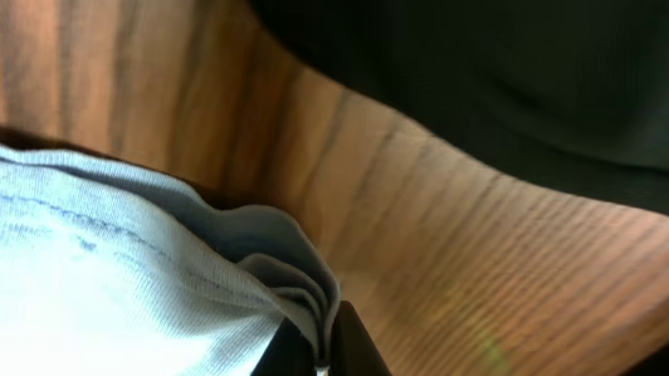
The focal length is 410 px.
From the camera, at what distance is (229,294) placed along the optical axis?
3.97 inches

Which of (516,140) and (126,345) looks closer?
(516,140)

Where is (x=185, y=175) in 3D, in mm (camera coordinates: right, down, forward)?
(-33, -3, 90)

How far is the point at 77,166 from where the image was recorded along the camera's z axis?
3.37 inches

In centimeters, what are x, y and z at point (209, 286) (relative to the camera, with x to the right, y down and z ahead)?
(-3.1, 2.4, 10.0)

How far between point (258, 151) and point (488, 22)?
5.2 centimetres

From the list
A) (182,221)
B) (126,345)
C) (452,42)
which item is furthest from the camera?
(126,345)

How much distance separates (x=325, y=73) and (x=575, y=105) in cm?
5.3

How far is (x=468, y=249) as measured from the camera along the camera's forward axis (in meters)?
0.110

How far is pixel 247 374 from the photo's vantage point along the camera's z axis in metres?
0.118

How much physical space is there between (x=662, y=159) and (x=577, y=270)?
3.8 cm

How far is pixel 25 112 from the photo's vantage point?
3.11 inches

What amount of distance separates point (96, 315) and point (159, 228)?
0.038 m

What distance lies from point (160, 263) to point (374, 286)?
2.24 inches

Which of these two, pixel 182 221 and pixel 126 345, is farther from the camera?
pixel 126 345

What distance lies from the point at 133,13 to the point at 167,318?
77mm

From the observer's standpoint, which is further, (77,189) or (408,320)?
(408,320)

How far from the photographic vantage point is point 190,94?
0.079 m

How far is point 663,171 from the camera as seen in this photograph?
97mm

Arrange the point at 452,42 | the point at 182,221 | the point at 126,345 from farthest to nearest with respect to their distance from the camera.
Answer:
the point at 126,345, the point at 182,221, the point at 452,42

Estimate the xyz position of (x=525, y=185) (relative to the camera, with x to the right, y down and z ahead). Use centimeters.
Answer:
(4.5, -0.1, 9.9)

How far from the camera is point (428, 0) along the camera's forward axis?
7.0cm

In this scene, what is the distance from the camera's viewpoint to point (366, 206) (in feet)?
0.325
